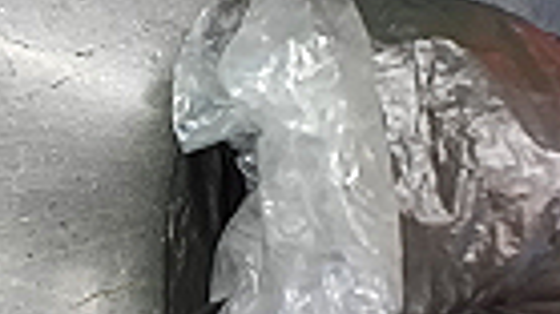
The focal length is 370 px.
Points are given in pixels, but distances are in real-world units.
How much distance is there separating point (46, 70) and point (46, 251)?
0.381ft

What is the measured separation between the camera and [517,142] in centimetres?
13.3

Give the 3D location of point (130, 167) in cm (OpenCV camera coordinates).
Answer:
(-10.5, 0.7, 25.8)

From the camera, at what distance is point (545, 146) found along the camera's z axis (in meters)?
0.13

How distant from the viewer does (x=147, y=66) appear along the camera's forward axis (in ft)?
0.86

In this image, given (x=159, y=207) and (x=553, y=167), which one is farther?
(x=159, y=207)

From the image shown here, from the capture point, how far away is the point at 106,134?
0.25 m

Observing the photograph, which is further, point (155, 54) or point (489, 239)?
point (155, 54)

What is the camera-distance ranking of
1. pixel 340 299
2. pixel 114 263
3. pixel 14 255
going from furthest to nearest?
pixel 114 263 > pixel 14 255 > pixel 340 299

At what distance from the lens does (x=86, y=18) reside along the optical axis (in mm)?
247

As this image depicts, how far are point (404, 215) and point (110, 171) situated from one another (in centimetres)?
20.3

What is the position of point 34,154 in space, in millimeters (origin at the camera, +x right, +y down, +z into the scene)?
(-156, -1, 232)

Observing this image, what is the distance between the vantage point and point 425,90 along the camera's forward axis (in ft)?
0.43

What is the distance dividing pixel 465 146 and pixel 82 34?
0.24 metres

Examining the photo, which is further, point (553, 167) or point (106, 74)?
point (106, 74)

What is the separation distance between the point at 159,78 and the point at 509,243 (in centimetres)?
23.5

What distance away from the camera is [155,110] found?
0.866 ft

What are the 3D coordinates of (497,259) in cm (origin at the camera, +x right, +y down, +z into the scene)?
(8.0, 3.8, 13.5)

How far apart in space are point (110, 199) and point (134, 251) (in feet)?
0.13

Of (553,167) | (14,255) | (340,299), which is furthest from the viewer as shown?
(14,255)

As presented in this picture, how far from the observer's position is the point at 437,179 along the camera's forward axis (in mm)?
129

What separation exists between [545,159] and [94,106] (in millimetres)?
251

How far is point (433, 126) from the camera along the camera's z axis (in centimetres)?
13.0
